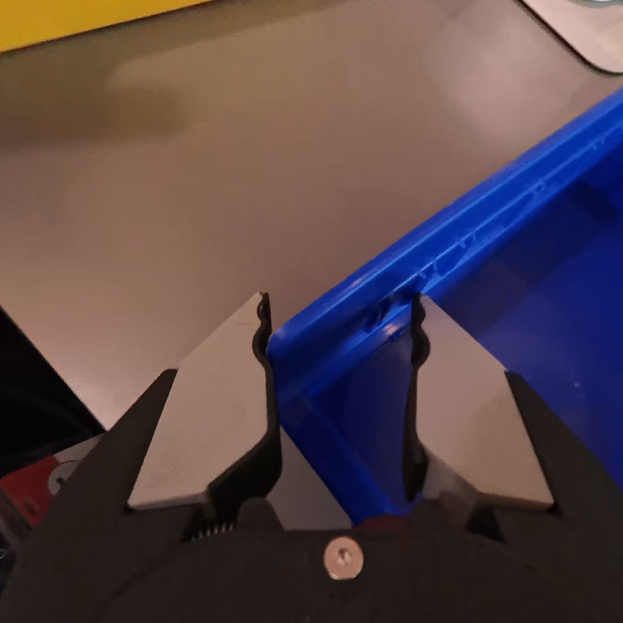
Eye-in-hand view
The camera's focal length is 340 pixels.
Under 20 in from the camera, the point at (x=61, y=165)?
Yes.
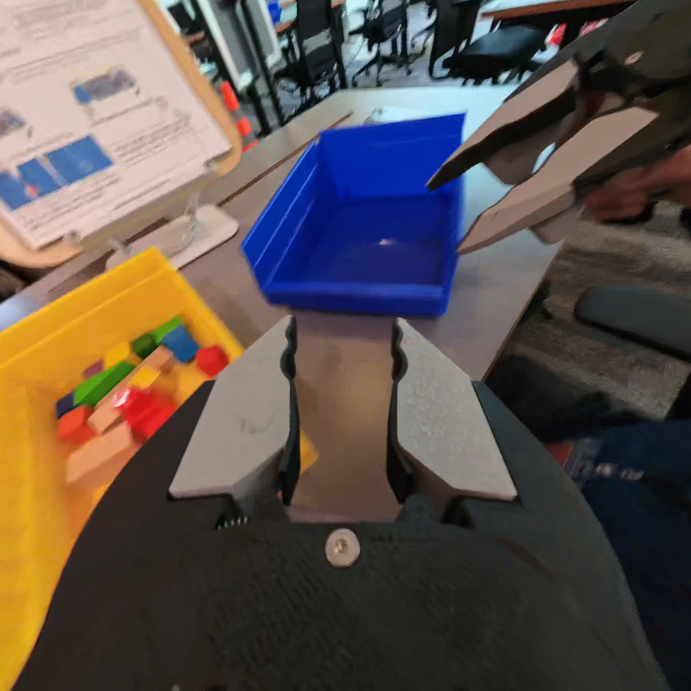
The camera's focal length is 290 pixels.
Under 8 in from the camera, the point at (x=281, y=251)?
No.
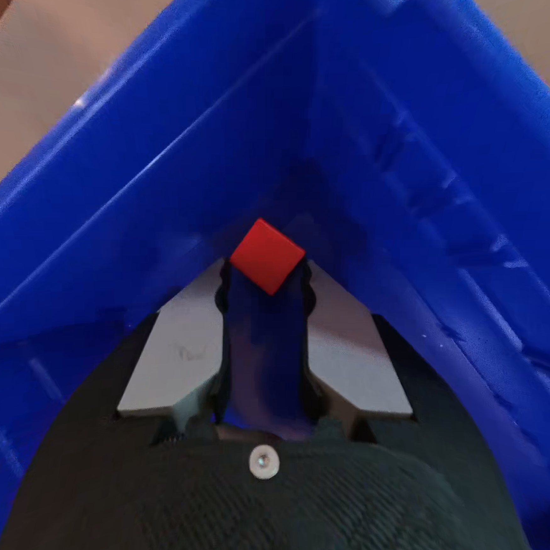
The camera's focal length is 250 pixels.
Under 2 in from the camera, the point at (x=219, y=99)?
No.
